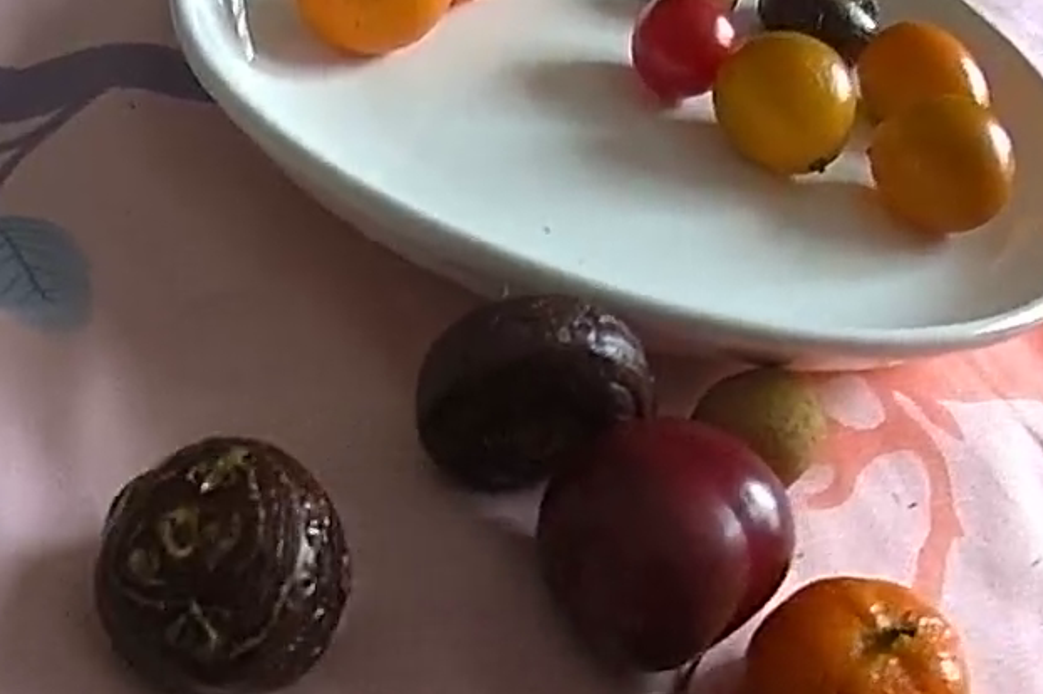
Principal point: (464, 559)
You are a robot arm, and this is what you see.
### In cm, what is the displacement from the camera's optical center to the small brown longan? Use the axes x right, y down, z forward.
(5.2, -1.4, 17.7)

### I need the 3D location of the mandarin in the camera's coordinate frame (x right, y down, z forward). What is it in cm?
(5.7, 2.8, 14.3)

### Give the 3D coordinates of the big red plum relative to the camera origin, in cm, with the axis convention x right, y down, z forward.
(2.8, 0.6, 14.7)

